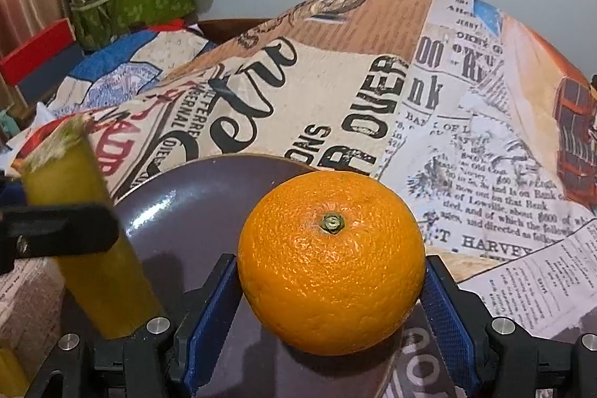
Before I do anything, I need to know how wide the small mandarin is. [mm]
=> 59 millimeters
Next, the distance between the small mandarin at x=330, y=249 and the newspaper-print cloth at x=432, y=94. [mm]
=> 271 millimeters
